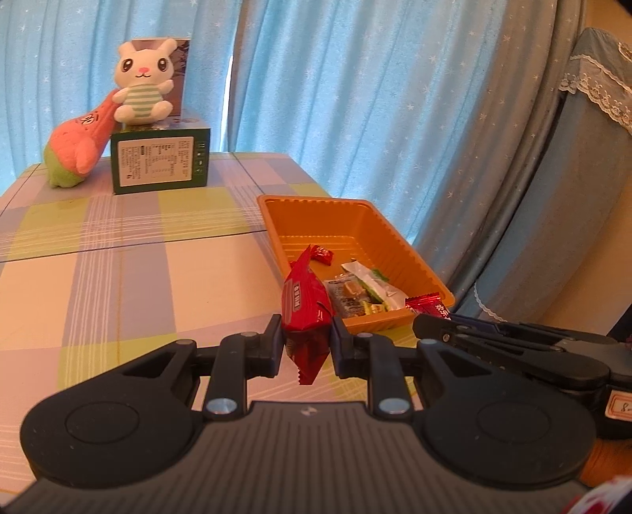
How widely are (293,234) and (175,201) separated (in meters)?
0.240

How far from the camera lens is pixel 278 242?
14.87 inches

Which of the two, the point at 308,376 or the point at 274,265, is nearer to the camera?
the point at 308,376

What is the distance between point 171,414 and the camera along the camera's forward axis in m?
0.053

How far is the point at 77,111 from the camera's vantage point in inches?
24.87

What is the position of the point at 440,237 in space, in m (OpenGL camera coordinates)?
(0.613, 0.058, -1.283)

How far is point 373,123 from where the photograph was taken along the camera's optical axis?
909 mm

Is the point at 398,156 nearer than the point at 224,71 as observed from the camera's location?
No

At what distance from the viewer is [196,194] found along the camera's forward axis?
558 millimetres

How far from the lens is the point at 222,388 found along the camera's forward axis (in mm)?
67

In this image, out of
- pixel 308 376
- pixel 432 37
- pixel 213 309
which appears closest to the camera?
pixel 308 376

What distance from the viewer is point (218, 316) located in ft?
1.120

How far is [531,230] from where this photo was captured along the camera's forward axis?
90.6cm

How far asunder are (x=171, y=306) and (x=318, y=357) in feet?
0.882

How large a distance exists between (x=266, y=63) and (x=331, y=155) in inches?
14.54

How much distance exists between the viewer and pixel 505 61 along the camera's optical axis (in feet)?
2.613

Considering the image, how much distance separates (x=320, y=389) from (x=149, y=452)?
0.276m

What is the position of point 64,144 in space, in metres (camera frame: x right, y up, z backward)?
(-0.504, 0.217, -0.426)

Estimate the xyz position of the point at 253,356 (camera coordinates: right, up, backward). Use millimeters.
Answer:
(-18, -35, -93)

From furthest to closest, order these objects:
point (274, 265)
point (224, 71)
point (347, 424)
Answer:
point (224, 71) > point (274, 265) > point (347, 424)

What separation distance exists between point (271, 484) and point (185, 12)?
0.966m

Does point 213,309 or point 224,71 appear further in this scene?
point 224,71

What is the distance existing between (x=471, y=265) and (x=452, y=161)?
1.752ft
